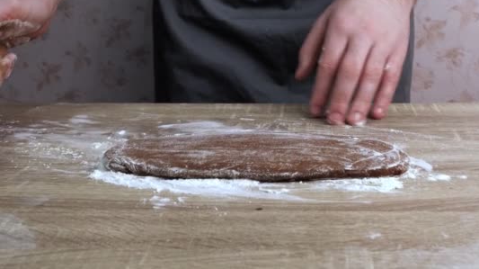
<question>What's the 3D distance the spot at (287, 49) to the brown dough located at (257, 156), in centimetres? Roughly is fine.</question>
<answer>53</answer>
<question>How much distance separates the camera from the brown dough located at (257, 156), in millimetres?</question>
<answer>1315</answer>
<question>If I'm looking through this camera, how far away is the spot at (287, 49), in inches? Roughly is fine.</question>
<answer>71</answer>
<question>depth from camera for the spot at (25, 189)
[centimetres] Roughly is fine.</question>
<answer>126</answer>
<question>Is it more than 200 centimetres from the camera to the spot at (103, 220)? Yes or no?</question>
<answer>no</answer>
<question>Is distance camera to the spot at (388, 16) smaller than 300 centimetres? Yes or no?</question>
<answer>yes</answer>
